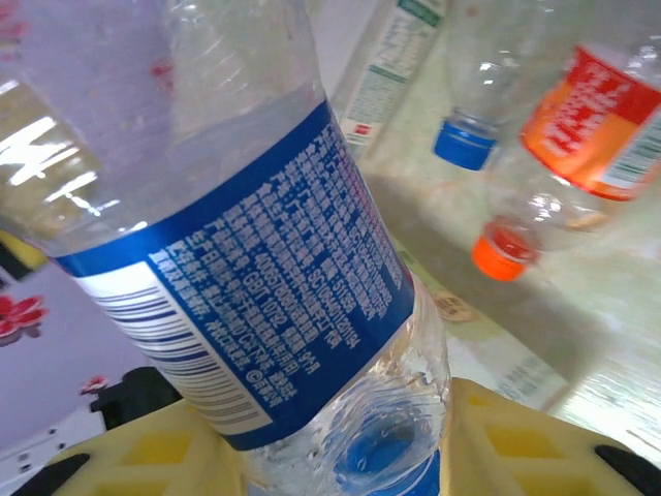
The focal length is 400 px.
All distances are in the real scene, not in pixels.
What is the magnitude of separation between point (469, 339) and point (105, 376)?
28.49 inches

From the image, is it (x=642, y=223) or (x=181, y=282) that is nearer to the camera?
(x=181, y=282)

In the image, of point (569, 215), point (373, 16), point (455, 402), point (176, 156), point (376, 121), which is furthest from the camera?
point (376, 121)

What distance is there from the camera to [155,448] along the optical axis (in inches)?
2.55

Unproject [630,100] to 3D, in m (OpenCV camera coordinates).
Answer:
(0.103, -0.052, 0.139)

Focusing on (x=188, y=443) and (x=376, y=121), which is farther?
(x=376, y=121)

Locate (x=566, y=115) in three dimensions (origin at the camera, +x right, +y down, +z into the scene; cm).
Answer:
(9.2, -5.2, 15.6)

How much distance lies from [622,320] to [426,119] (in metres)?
0.16

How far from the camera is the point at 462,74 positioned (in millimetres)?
231

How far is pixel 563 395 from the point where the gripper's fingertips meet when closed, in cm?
15.4

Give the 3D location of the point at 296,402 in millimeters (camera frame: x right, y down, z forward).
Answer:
(-5, 23, 59)

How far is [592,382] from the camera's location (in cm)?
20.9

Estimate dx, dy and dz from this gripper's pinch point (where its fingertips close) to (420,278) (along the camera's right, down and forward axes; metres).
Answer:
(0.051, -0.018, 0.150)

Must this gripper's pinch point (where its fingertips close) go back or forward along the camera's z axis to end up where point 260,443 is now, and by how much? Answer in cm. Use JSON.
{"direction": "back", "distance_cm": 3.1}

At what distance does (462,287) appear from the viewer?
0.856 ft

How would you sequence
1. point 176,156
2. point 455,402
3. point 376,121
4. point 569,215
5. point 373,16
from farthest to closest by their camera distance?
point 376,121
point 373,16
point 569,215
point 455,402
point 176,156

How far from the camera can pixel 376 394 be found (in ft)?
0.21

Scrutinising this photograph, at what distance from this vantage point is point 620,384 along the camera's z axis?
0.20 metres

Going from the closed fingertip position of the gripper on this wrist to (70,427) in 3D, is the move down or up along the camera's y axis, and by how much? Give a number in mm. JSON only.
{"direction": "down", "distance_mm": 131}

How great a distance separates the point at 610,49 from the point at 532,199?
0.293 feet

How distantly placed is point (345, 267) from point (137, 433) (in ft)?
0.15

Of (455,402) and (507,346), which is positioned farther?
(507,346)

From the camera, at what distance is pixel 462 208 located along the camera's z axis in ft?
0.84

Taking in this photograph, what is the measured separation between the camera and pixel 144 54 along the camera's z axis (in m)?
0.05

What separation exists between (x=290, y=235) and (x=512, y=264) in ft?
0.60

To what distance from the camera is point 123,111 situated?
1.96 inches

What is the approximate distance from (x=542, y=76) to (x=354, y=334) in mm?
211
